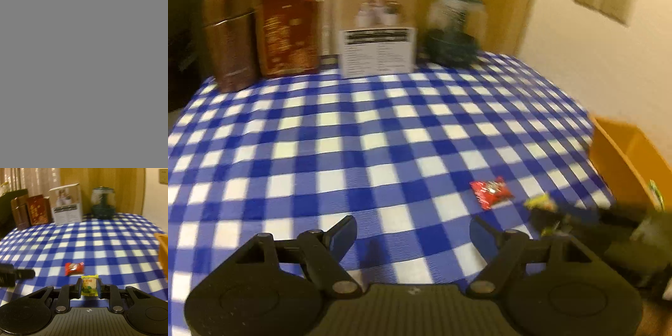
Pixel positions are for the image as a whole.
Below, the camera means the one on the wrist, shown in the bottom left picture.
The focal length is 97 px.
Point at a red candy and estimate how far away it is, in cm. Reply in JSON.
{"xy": [74, 268], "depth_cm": 20.0}
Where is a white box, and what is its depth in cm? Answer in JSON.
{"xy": [67, 207], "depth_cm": 37.9}
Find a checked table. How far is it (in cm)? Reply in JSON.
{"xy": [102, 248], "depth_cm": 27.1}
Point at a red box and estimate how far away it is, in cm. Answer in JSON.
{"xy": [38, 210], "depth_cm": 40.4}
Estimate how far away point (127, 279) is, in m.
0.186
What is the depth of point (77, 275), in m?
0.202
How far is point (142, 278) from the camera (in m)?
0.182
